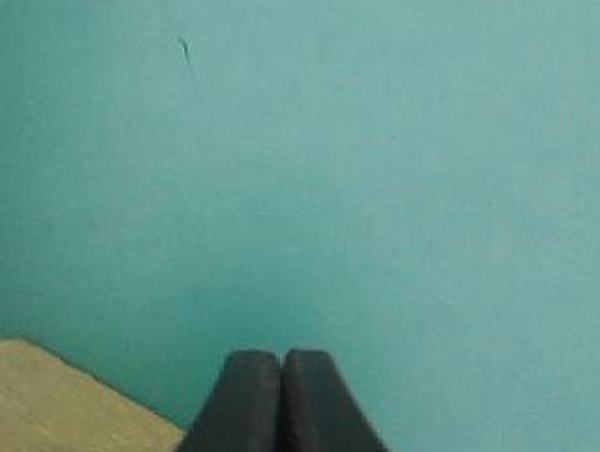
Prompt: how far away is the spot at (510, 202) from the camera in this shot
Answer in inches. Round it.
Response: 11 inches

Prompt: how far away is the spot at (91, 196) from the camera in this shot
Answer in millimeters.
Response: 285 millimeters

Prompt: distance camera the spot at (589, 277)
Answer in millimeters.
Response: 290 millimeters

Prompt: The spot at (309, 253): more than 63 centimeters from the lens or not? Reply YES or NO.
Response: NO

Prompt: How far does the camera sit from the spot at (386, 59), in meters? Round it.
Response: 0.29 meters

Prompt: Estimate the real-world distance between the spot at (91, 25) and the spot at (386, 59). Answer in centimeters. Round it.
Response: 9 centimeters

